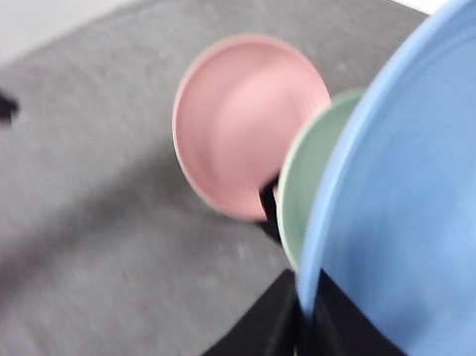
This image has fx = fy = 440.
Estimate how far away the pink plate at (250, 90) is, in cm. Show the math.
True span ≈ 18.4 cm
Edge pixels: (197, 192), (283, 43)
Span in the image = √((283 - 197)² + (192 - 43)²) = 172 px
Distance from the camera = focal length · true span / span in the image = 440 · 18.4 / 172 = 47.1 cm
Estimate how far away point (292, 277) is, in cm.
11.4
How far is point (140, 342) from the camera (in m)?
0.446
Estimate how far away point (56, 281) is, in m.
0.493
